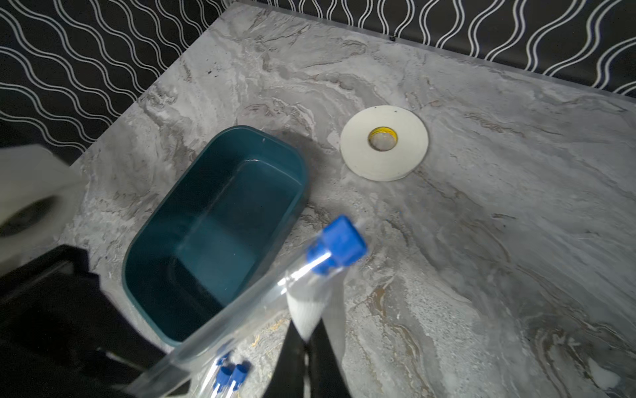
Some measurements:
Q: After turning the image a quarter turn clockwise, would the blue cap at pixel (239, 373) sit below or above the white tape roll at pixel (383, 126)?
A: Above
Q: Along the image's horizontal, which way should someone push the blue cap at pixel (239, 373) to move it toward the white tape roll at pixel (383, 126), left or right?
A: Right
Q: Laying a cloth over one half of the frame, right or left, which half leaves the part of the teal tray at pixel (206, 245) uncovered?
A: Right
